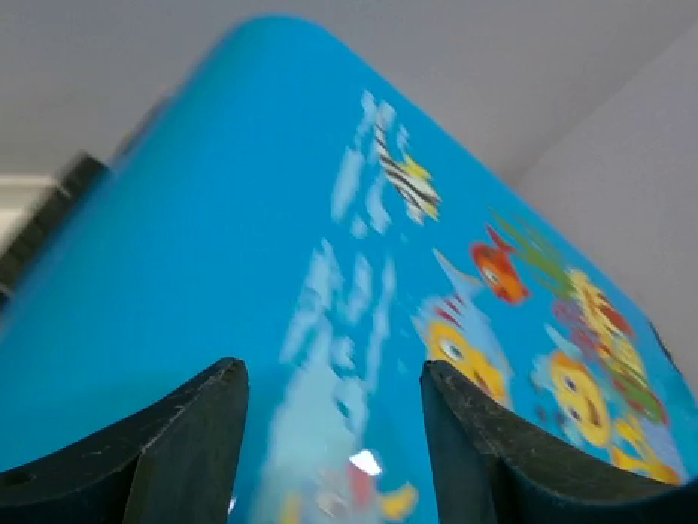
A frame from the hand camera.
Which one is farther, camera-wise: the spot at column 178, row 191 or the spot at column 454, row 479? the spot at column 178, row 191
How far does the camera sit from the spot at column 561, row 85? around 0.740 m
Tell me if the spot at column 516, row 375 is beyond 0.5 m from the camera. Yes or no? no
